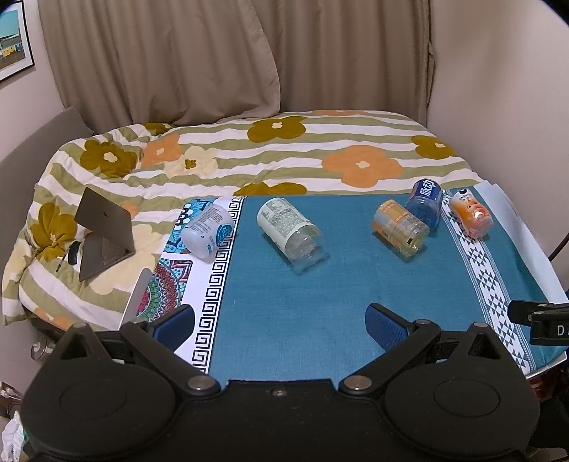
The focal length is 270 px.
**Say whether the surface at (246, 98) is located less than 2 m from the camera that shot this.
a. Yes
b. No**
a.

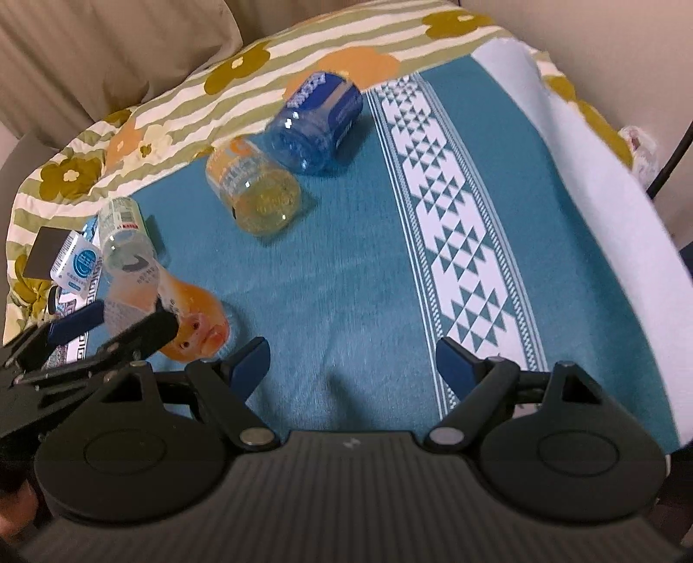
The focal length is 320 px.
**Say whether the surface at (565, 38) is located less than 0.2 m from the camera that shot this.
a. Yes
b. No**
b.

